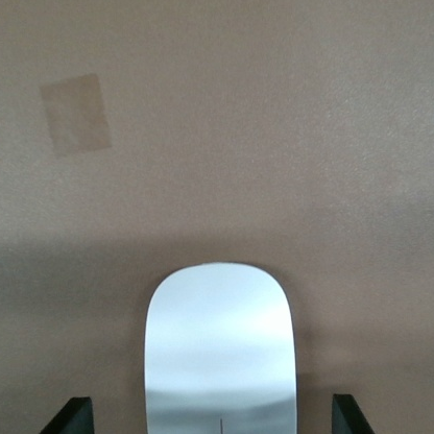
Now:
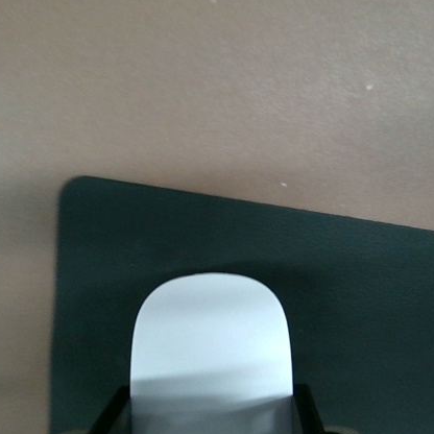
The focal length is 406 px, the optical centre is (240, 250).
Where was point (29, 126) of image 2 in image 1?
out of view
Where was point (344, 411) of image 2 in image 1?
out of view
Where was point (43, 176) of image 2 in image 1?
out of view
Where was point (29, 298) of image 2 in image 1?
out of view
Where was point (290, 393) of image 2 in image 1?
on the gripper
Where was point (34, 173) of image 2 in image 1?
out of view
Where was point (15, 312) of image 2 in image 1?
out of view
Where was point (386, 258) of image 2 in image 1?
out of view
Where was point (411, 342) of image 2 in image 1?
out of view
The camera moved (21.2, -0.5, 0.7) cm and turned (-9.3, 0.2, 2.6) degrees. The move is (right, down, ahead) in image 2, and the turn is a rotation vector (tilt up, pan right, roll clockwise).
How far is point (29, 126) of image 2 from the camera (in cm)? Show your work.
Same point in image 1: out of view, so can't triangulate
Depth ~ 15.7 cm
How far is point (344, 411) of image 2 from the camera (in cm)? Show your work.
Same point in image 1: out of view, so can't triangulate
Depth ~ 19.2 cm
